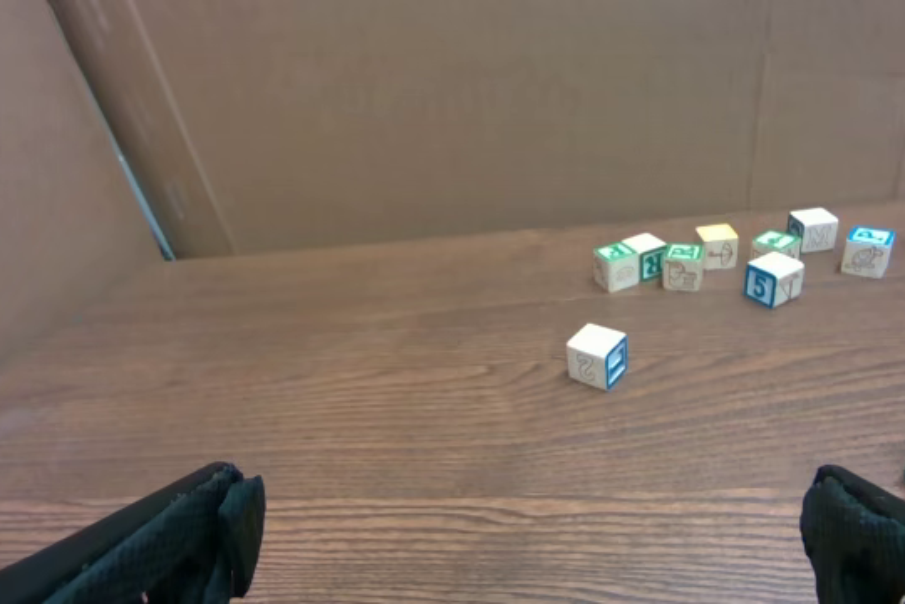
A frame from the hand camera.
**Where does the football cube at [773, 270] sit, left or right, with respect to the gripper? Reply in plain English.**
Right, no doubt.

**The white cube at [599, 358]: still ahead of the fingertips after they advance 60 cm in the direction they face? Write 1 for yes and 0 for no.**
0

**Must the jaws be moved left so they line up with the white cube at [599, 358]? Write 1 for yes and 0 for no.**
0

**Depth estimate for the football cube at [773, 270], please. Reply in plain English.**
Estimated at 41.1 cm.

